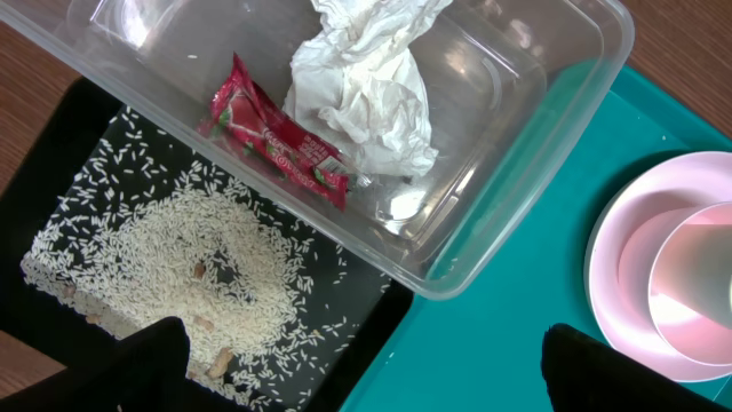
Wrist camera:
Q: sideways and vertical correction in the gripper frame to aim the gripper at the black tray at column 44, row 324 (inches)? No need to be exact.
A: It's 10 inches left and 5 inches down in the gripper's frame.
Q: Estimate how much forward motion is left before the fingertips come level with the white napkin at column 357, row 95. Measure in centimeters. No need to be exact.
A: 19 centimeters.
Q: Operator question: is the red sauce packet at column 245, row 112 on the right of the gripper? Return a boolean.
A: False
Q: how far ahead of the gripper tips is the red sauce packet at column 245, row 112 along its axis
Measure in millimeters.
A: 188 millimeters.
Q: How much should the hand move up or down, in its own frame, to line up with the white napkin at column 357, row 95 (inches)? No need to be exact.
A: 1 inch up.
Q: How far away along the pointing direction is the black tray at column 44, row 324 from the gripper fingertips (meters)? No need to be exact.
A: 0.14 meters.
